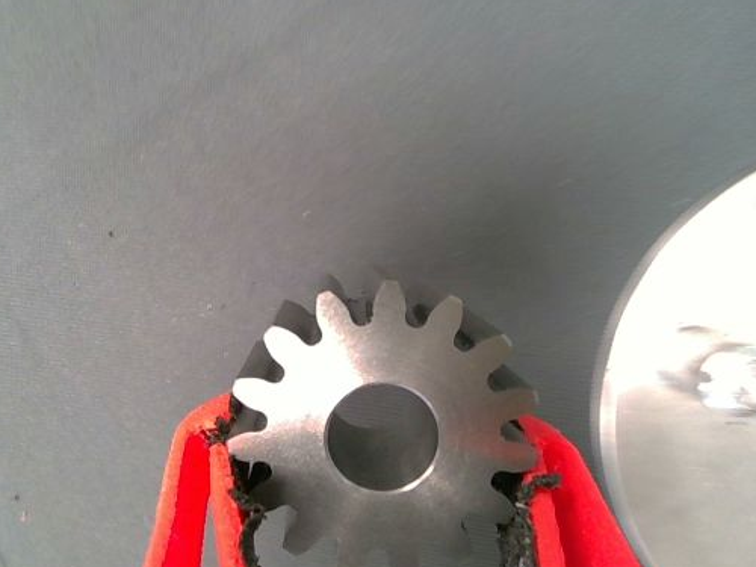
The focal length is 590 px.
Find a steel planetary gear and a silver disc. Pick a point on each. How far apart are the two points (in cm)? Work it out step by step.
Steel planetary gear: at (399, 504), depth ≈ 7.7 cm
Silver disc: at (691, 383), depth ≈ 13.7 cm
Gap across the image ≈ 7.8 cm
Depth gap = 13.7 − 7.7 = 6.0 cm
Straight-line distance = √(gap across the image² + depth gap²) = √(7.8² + 6.0²) = 9.8 cm
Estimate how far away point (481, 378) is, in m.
0.075
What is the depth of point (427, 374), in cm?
7.5
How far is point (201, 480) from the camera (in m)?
0.075
